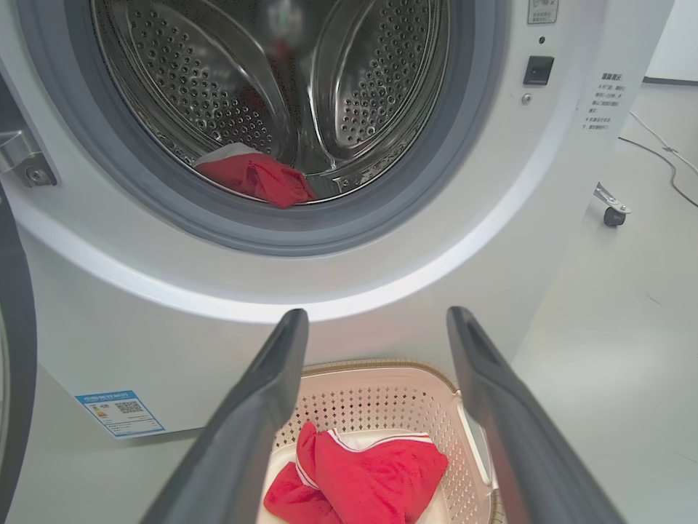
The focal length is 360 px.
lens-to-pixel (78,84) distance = 227 millimetres.
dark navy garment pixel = Not visible.
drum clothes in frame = YES.
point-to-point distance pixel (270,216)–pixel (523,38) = 245 millimetres.
